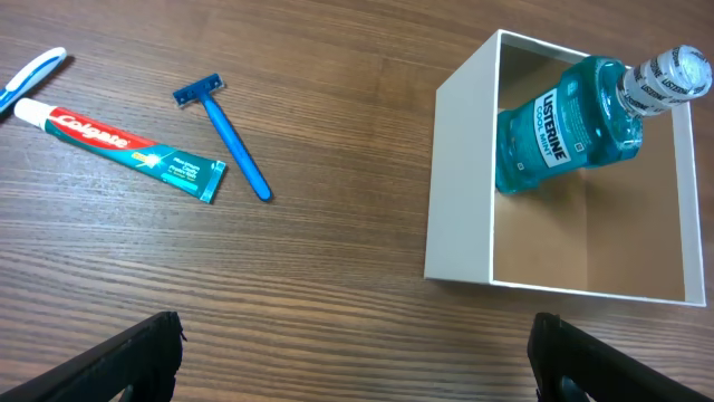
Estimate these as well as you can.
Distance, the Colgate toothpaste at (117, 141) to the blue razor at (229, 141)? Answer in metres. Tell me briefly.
I'd say 0.080 meters.
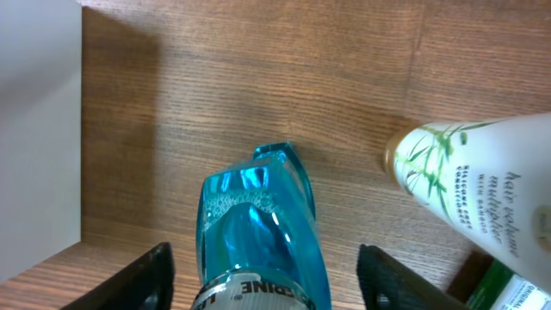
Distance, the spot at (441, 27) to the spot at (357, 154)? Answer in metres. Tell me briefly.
I'd say 0.102 meters.
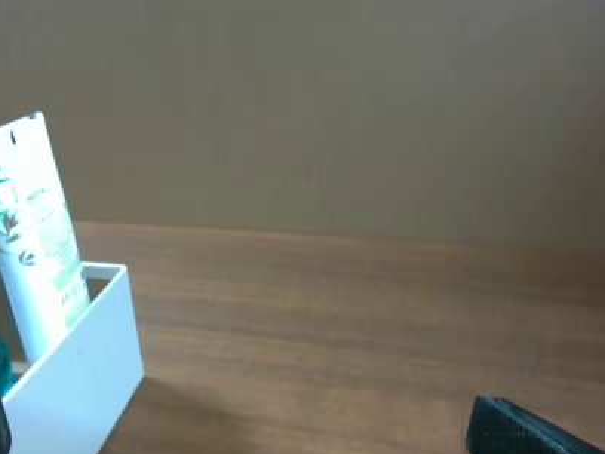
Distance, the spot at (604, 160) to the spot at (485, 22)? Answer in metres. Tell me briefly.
I'd say 0.202 meters.
